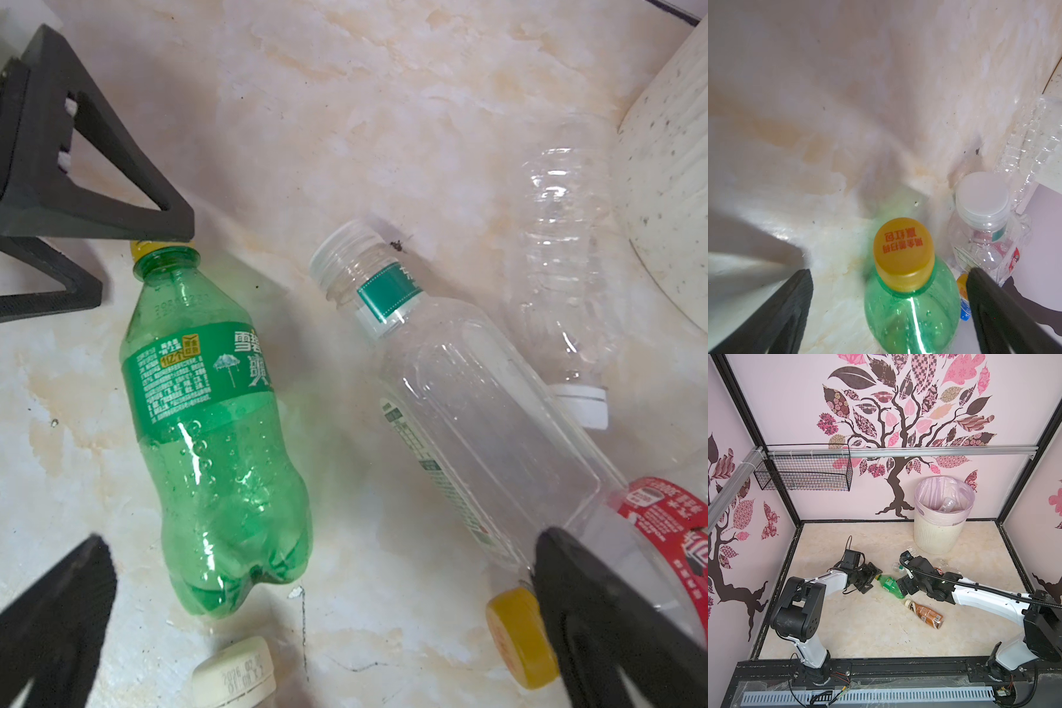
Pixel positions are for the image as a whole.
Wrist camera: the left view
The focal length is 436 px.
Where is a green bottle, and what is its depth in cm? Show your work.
Location: (209, 422)
Edges: (137, 439), (277, 407)
Apparent span = sqrt((277 - 137)**2 + (439 - 407)**2) = 144 px
True span ~ 5.6 cm
Distance = focal length * true span / apparent span = 436 * 5.6 / 144 = 17.0 cm
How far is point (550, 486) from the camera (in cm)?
17.5
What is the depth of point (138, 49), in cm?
30.0
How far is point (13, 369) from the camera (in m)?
0.229
